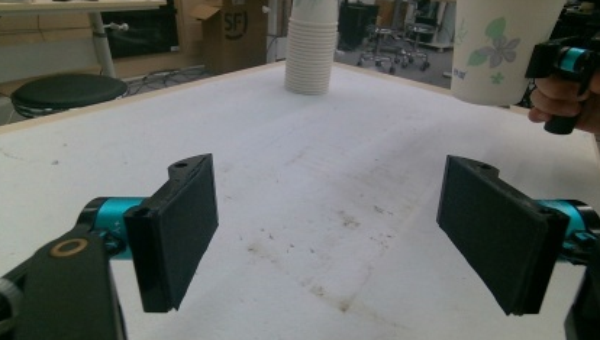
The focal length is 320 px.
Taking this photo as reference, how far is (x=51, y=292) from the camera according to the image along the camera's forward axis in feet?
0.15

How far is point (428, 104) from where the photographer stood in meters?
0.49

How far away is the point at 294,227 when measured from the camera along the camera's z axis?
0.755 ft

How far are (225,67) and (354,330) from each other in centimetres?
256.7

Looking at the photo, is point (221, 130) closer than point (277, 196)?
No

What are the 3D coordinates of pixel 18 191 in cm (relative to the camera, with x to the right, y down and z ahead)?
(-21.6, 1.7, 23.9)

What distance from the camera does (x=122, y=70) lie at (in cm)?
240.3

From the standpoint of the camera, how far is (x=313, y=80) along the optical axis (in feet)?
1.54

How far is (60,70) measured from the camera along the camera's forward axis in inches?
62.86

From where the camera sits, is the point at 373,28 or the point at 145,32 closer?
the point at 145,32

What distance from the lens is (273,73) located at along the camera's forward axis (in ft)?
1.86

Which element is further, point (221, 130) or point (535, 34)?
point (221, 130)

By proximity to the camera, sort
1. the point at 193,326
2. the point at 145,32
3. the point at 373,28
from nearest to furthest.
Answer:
the point at 193,326 < the point at 145,32 < the point at 373,28

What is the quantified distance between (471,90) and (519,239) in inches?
8.41

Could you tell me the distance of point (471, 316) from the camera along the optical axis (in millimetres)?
179

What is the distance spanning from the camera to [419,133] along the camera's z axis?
0.39 meters

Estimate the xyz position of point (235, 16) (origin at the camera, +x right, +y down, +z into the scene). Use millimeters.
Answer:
(-486, -1158, 2364)

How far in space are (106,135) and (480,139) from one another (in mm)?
435

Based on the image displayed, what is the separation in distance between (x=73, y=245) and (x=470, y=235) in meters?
0.10

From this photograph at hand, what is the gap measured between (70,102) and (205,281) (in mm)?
995

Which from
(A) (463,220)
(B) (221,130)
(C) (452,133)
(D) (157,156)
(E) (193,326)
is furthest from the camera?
(C) (452,133)

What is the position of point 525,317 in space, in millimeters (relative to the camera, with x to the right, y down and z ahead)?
(131, 86, 181)
